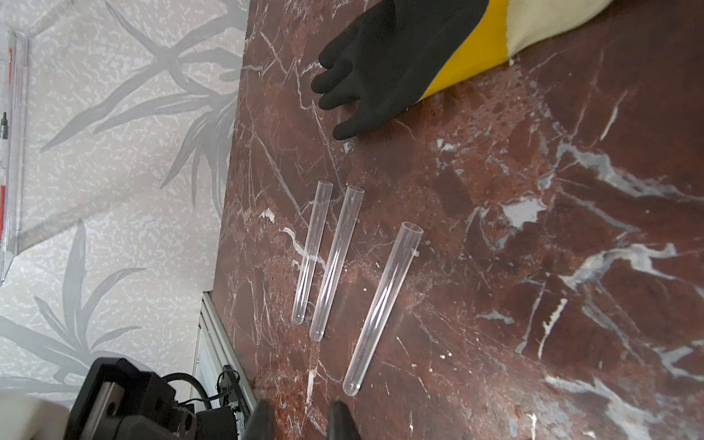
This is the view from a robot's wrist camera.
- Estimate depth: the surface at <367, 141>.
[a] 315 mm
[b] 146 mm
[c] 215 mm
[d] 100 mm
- [a] 315 mm
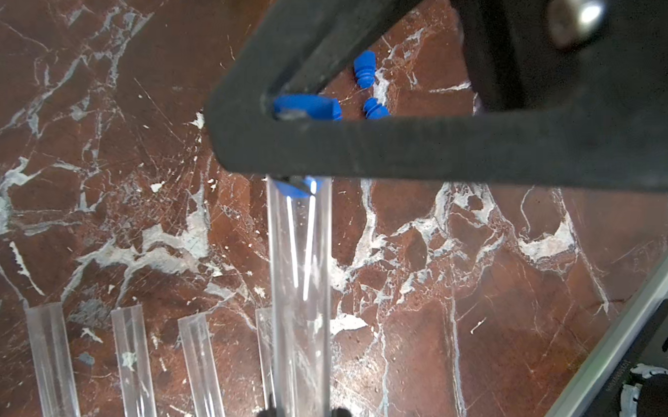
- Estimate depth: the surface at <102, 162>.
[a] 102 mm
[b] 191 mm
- [b] 191 mm
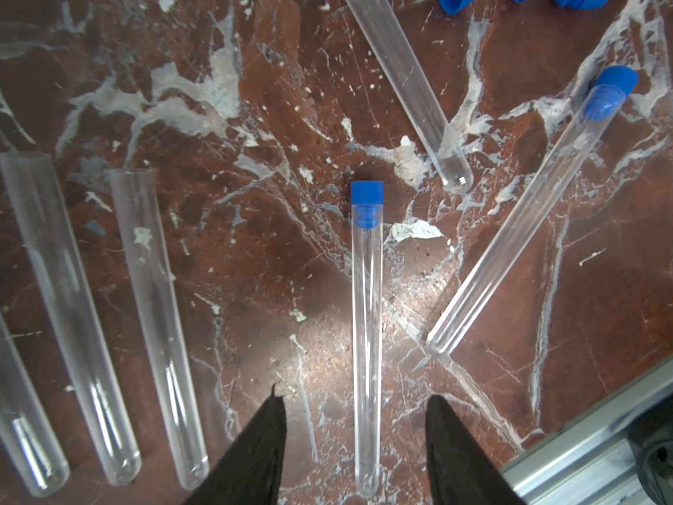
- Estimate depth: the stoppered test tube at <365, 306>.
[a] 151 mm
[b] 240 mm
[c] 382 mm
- [a] 151 mm
